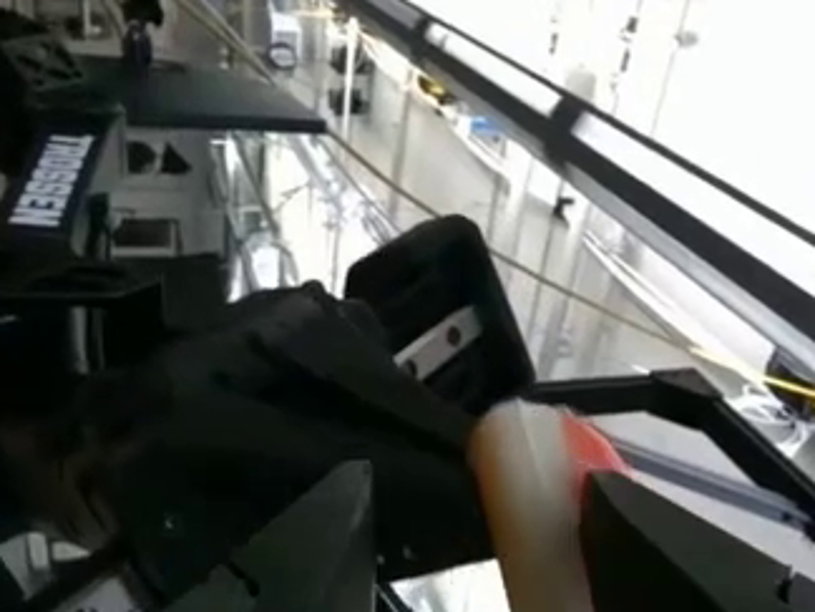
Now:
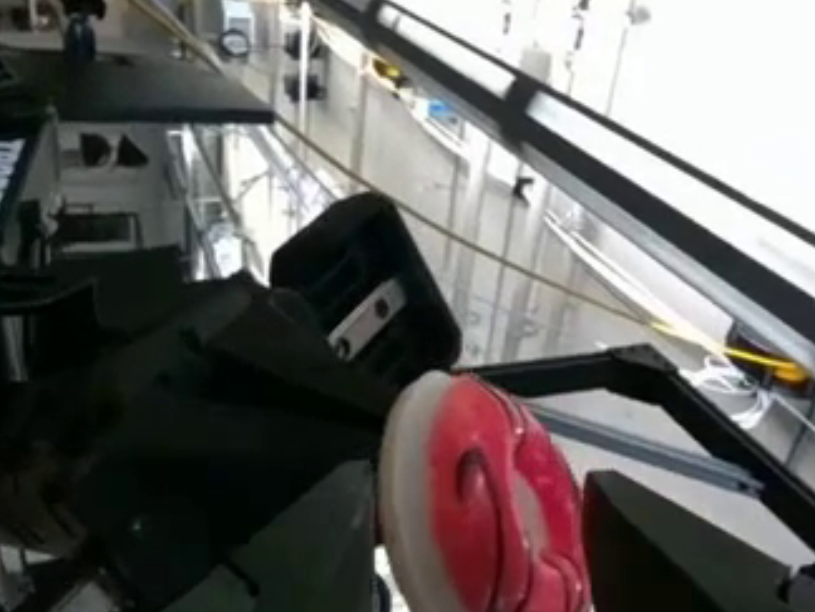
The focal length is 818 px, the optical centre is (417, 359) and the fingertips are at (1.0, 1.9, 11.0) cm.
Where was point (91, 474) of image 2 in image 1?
[134, 465]
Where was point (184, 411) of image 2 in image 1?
[239, 411]
